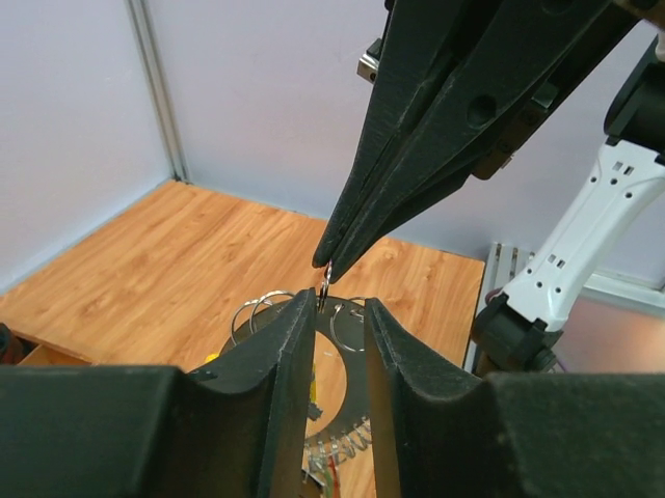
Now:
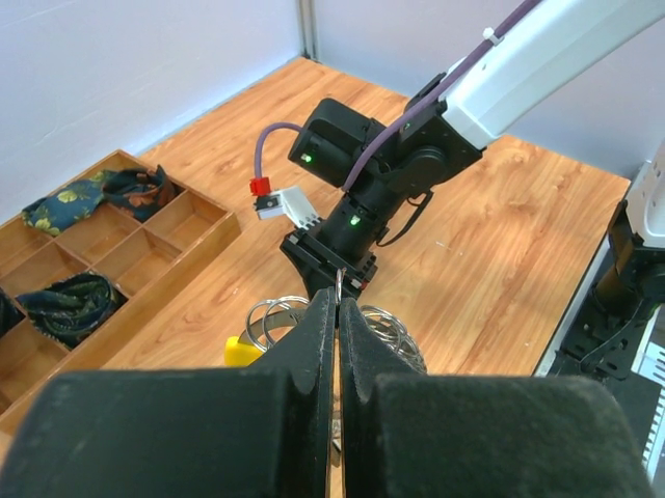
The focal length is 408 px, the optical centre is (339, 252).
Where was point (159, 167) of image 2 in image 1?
[2, 324]
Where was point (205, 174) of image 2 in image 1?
[66, 320]
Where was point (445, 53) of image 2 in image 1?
[307, 168]
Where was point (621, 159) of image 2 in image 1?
[474, 243]
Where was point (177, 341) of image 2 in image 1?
out of view
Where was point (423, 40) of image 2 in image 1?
[286, 158]
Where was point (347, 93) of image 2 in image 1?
[220, 212]
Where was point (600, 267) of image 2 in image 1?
[476, 349]
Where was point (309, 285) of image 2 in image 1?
hidden
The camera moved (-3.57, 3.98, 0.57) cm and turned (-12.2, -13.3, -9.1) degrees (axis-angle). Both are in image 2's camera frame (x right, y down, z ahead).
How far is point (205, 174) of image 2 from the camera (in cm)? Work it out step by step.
In image 1: (66, 320)
Lens distortion: small
Corrected for the turn = (66, 320) rotated by (12.2, 13.3, 9.1) degrees = (187, 198)
Disparity in y = 198 - 174 = 24 px
Pixels from centre = 198 - 252 = -54 px
Depth = (focal length * move down - pixels from centre * move ahead) / disparity = (408 * 3.98 - (-54) * 0.57) / 24 = (1623.84 - (-30.78)) / 24 = 1654.62 / 24 = 68.9 cm
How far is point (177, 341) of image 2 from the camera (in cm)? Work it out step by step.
In image 1: out of view, so can't triangulate
Depth by eye ~ 49.4 cm
